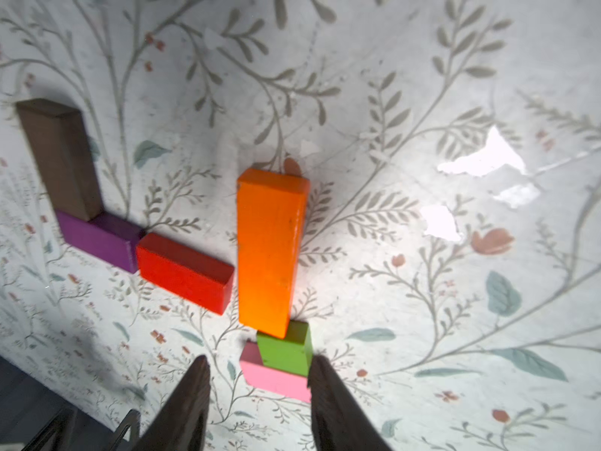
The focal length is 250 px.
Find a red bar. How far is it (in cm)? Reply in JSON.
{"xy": [185, 273], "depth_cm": 15.1}
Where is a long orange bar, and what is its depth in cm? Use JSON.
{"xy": [269, 250], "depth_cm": 11.8}
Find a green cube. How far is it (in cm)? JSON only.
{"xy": [284, 352], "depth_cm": 15.6}
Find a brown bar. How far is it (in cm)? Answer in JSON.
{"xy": [57, 156], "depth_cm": 13.9}
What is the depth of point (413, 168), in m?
0.094
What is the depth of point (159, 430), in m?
0.061
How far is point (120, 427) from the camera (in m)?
0.297
